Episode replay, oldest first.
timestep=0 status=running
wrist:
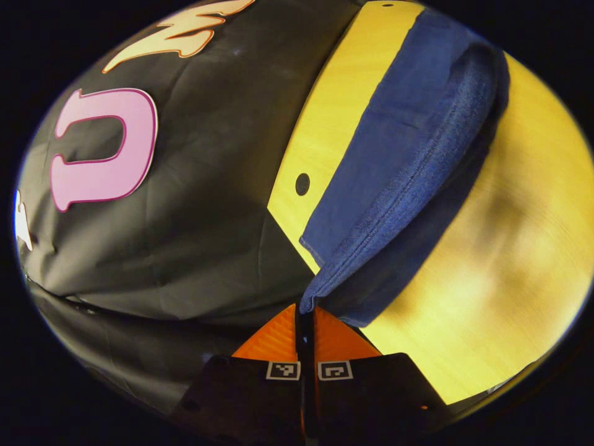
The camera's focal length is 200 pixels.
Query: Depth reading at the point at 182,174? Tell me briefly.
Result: Roughly 32.0 centimetres from the viewpoint.
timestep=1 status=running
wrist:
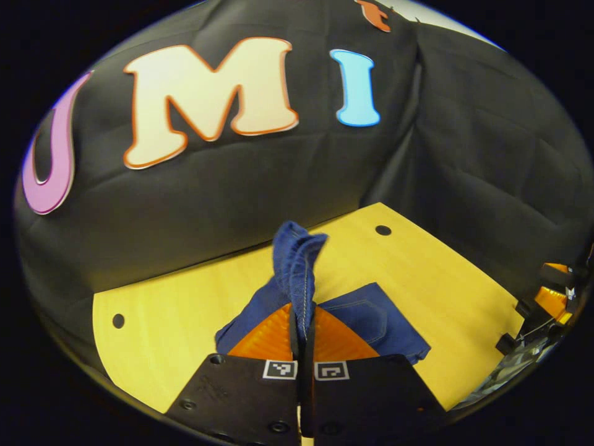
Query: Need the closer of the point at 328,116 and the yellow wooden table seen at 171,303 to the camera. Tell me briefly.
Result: The yellow wooden table seen at 171,303 is nearer the lens.
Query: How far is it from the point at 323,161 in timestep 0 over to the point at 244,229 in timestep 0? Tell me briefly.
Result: Straight line: 31.3 centimetres.
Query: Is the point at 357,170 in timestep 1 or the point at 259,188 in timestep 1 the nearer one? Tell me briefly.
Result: The point at 259,188 in timestep 1, by the look of it.
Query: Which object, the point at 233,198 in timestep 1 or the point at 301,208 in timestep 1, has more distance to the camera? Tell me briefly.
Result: Probably the point at 301,208 in timestep 1.
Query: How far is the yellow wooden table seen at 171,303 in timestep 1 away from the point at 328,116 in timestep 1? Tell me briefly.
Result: 64.5 centimetres
